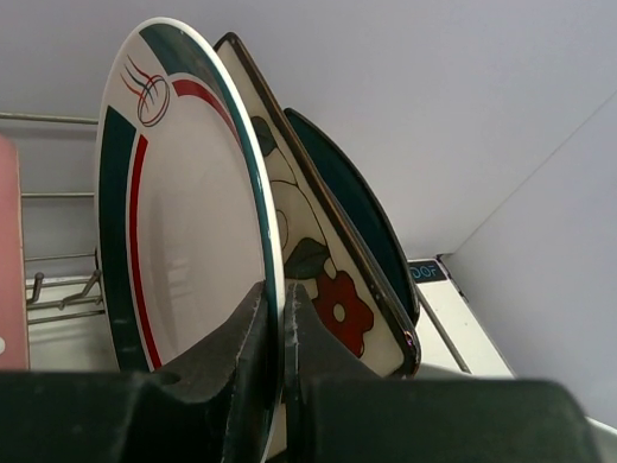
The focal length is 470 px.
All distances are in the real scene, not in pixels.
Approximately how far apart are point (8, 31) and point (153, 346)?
0.18 meters

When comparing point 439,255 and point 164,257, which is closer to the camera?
point 164,257

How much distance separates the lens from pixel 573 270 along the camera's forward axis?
55.1 cm

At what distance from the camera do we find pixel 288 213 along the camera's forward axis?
0.721 feet

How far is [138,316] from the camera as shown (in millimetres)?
248

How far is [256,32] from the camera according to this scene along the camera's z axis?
0.29 metres

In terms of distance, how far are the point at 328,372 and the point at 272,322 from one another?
1.39 inches

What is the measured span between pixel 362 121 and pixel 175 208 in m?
0.23

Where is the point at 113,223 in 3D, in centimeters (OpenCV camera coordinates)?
(-10.5, -0.4, 24.7)

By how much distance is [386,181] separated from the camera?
47.8cm

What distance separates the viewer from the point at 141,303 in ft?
0.81

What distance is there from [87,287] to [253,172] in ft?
0.90

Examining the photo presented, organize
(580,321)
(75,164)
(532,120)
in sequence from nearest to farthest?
(75,164), (532,120), (580,321)

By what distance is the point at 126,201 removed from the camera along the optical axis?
0.24 m

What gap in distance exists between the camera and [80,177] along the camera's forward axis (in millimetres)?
325

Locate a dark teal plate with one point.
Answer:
[351, 207]

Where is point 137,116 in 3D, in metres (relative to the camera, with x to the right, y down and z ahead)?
(-0.080, -0.053, 0.215)

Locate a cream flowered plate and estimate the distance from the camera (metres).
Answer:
[326,283], 0.200 metres

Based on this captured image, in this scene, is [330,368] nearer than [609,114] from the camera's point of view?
Yes
